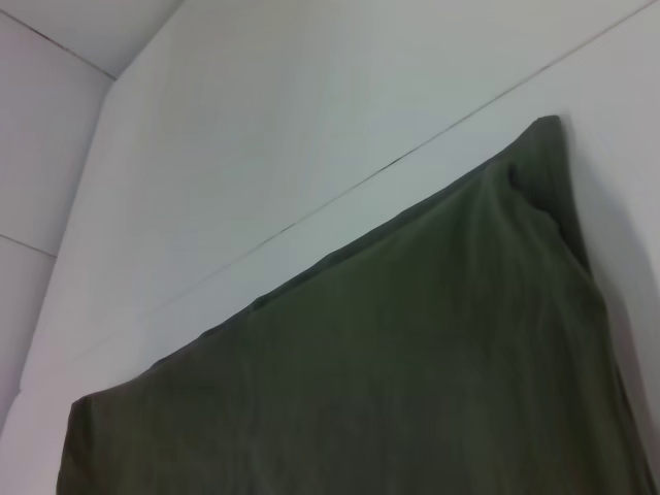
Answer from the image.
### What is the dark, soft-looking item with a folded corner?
It is a piece of cloth, possibly a garment.

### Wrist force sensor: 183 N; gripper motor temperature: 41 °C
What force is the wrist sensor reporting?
The wrist force sensor reports 183 N.

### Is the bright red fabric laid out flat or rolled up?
The fabric isn't bright red but dark green, and it is laid out flat.

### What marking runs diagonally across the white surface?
A thin, dark straight line, like a seam, runs across it.

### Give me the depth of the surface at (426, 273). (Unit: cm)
35.1

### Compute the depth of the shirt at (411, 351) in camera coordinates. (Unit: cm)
33.6

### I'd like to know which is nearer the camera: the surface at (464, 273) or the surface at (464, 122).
surface at (464, 273)

